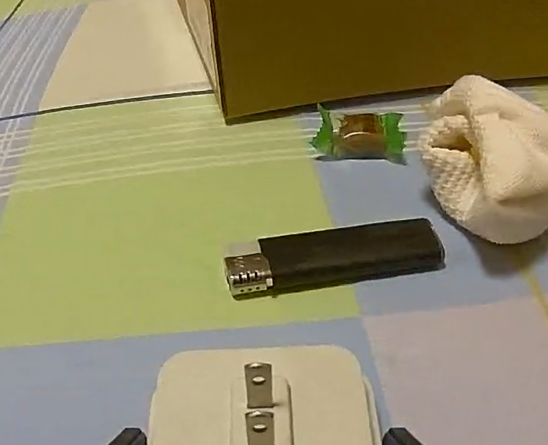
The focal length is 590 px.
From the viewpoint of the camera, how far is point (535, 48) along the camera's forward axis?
0.313 metres

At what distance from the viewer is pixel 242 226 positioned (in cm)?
24.0

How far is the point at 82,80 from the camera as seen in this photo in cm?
34.8

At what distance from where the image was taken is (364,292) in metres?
0.210

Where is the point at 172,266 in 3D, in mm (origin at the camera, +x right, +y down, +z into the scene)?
(-39, 17, 224)

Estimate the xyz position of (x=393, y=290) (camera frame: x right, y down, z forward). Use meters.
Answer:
(0.044, 0.024, 0.210)

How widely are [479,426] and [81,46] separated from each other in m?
0.350

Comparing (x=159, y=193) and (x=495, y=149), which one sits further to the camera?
(x=159, y=193)

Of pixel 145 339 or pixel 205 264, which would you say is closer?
pixel 145 339

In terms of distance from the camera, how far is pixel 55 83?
1.139 feet

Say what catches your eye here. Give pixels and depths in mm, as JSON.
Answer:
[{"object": "green-wrapped candy", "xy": [361, 135], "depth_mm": 268}, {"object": "black lighter", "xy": [337, 265], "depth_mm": 211}, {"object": "checked tablecloth", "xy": [94, 241], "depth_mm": 238}, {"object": "white cloth", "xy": [509, 171], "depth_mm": 191}]

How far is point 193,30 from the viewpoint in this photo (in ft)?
1.188

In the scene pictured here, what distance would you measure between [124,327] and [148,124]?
136 mm

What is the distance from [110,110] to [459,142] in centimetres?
19.0

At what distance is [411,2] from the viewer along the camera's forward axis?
27.5 centimetres

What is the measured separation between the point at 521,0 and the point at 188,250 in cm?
22.5

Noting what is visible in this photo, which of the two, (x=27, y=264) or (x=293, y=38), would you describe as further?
(x=293, y=38)

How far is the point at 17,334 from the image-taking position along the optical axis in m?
0.200
